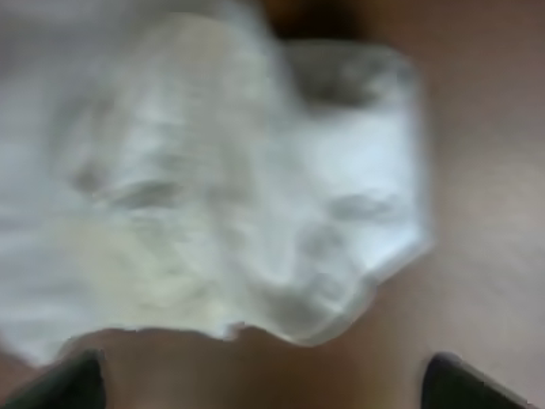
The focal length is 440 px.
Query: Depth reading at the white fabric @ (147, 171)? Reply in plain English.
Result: I'd say 14.3 cm.
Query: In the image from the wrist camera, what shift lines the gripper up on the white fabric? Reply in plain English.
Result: Approximately 3.8 cm to the left and 2.3 cm up.
